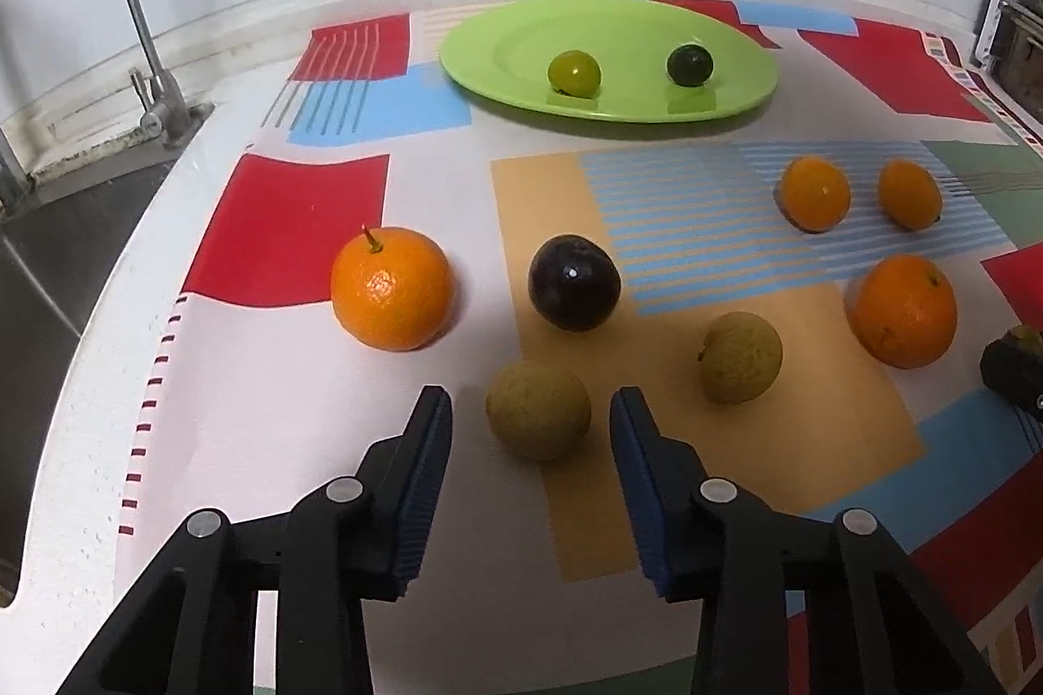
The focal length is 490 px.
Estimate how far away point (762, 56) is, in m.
0.28
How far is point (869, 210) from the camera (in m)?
0.20
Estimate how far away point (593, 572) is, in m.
0.11
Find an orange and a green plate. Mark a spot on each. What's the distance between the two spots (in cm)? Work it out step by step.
Orange: at (392, 286), depth: about 13.6 cm
Green plate: at (498, 54), depth: about 29.5 cm
Difference across the image: about 14.9 cm
Depth difference = 29.5 - 13.6 = 15.9 cm
Total distance = sqrt(difference across the image^2 + depth difference^2) = sqrt(14.9^2 + 15.9^2) = 21.8 cm
